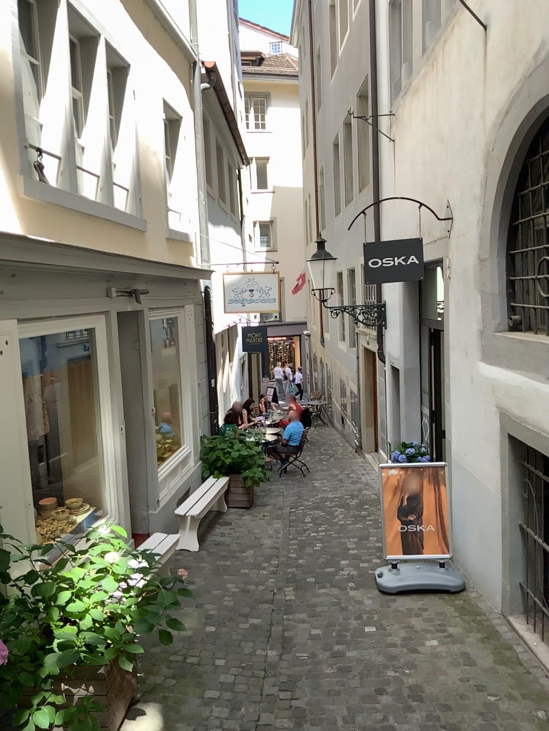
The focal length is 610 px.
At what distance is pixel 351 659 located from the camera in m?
4.33

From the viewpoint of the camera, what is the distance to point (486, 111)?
170 inches

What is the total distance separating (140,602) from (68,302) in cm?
230

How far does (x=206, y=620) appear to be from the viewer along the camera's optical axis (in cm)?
497

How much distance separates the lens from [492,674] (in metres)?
4.05

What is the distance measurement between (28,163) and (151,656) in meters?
3.58

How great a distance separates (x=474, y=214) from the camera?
474 centimetres

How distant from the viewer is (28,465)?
4.13 metres

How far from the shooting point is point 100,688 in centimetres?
345

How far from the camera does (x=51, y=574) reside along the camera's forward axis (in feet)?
11.2

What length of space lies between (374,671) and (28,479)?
2.68 metres

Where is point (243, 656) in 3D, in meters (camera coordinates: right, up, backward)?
(-0.24, -2.13, -4.41)

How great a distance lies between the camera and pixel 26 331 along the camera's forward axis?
13.8 ft

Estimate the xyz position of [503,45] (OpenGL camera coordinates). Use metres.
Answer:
(1.51, 2.11, -4.04)

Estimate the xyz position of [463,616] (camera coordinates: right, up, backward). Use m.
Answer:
(1.50, -2.04, -4.89)
